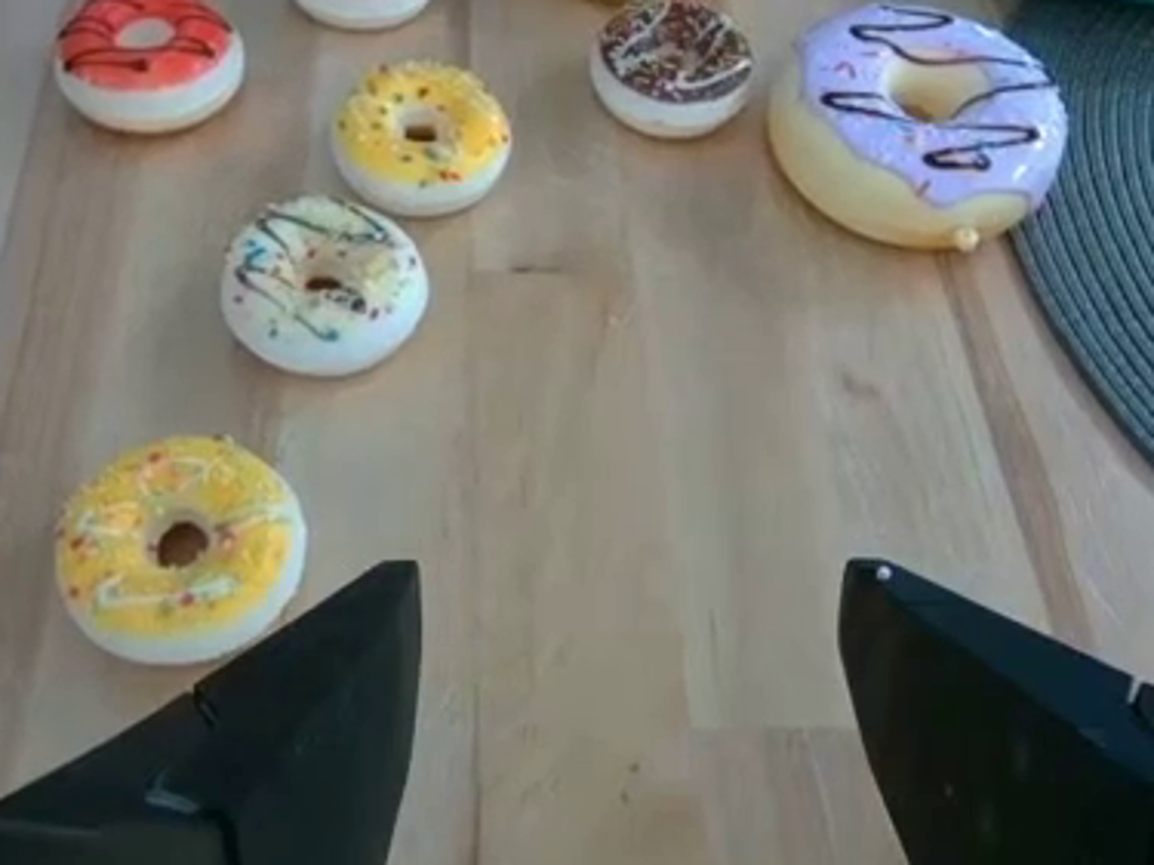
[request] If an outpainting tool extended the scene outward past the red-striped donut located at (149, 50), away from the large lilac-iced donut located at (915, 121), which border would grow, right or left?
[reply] Left
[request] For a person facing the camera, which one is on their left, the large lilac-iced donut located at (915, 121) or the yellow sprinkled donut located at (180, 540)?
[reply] The large lilac-iced donut
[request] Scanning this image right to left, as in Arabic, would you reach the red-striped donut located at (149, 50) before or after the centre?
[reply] After
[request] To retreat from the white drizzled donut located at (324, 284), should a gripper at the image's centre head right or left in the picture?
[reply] Right
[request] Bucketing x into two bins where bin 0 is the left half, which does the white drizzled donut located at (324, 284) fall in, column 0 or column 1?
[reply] Column 0
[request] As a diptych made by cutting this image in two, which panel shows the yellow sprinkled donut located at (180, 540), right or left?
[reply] Left
